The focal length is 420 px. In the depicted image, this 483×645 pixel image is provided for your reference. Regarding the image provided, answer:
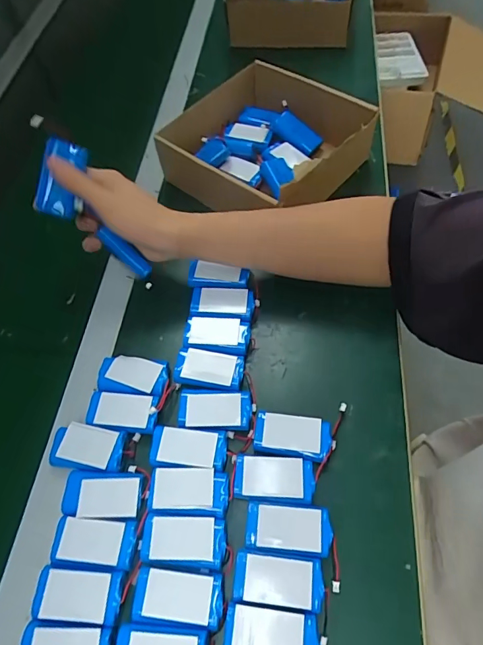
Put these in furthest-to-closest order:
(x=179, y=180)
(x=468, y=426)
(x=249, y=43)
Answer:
1. (x=249, y=43)
2. (x=179, y=180)
3. (x=468, y=426)

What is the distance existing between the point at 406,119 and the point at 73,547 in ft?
4.75

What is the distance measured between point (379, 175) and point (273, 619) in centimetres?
53.9

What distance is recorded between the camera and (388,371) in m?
0.42

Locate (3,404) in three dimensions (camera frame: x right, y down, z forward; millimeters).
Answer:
(-272, 94, 479)

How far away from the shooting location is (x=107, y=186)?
404 millimetres

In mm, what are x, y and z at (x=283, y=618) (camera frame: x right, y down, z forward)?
(31, 218, 309)

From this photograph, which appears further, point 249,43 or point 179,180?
point 249,43

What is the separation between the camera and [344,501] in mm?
359

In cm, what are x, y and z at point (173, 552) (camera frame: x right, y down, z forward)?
(-5.4, 18.3, 33.5)

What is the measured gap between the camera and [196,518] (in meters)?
0.35

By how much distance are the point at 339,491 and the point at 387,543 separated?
0.174ft

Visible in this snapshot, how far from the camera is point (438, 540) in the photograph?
0.37 metres

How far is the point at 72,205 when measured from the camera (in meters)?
0.40

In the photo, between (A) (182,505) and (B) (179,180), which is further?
(B) (179,180)

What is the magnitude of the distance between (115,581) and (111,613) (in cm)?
2.1

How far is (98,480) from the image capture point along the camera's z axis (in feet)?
1.20

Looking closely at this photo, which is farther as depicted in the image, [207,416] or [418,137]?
[418,137]

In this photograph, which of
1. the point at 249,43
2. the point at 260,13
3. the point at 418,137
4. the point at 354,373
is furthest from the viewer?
the point at 418,137

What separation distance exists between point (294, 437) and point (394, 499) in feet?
0.32

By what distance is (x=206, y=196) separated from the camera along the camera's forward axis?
537mm

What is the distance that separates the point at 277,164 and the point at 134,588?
1.568ft

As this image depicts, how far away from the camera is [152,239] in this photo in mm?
421
